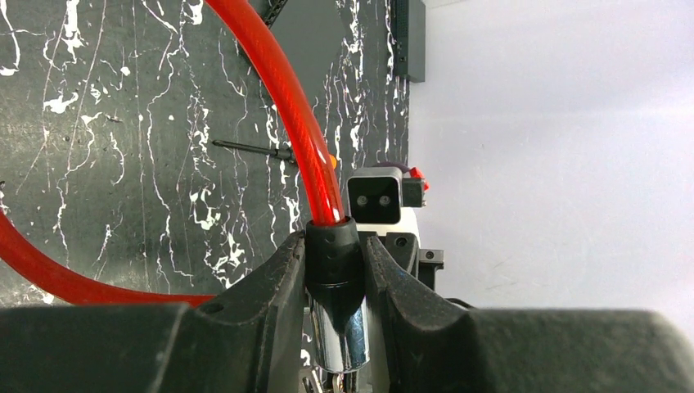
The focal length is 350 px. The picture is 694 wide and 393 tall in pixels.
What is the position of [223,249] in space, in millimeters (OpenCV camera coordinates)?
(-120, 51, 364)

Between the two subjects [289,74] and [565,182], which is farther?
[565,182]

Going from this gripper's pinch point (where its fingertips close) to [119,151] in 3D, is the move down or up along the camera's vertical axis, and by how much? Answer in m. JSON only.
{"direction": "up", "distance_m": 0.055}

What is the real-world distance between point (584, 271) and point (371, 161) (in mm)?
455

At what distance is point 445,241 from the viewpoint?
2.588 feet

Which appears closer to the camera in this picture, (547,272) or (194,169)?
(194,169)

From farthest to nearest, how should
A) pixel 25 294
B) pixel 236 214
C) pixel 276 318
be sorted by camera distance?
pixel 236 214
pixel 25 294
pixel 276 318

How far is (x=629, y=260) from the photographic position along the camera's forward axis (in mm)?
626

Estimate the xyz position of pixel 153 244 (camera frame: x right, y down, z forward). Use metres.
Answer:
(-0.159, 0.038, 0.300)

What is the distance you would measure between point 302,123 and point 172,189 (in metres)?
0.238

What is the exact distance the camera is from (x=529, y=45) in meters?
0.674

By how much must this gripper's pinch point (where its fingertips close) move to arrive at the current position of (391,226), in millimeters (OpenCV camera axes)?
(43, 4, 136)

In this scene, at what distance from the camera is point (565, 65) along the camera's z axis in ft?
2.124

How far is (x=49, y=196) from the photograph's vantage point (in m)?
0.235

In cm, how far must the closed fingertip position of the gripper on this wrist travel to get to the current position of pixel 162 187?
21.7

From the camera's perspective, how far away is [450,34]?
0.748 meters

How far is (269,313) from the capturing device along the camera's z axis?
0.232 ft

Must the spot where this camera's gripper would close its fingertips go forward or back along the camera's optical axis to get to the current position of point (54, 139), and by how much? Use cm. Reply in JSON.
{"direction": "forward", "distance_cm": 8.6}

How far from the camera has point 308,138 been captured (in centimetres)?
11.8

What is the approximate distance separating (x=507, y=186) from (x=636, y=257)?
246mm

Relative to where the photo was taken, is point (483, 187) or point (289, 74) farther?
point (483, 187)

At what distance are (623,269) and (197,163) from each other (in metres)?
0.729

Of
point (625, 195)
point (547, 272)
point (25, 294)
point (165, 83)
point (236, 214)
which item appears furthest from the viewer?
point (547, 272)

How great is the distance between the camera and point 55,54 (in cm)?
23.3

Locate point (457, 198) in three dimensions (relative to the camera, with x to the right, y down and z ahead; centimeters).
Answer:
(25.5, -0.3, 76.8)

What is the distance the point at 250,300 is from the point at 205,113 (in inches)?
11.71

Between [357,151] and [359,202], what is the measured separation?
0.314 metres
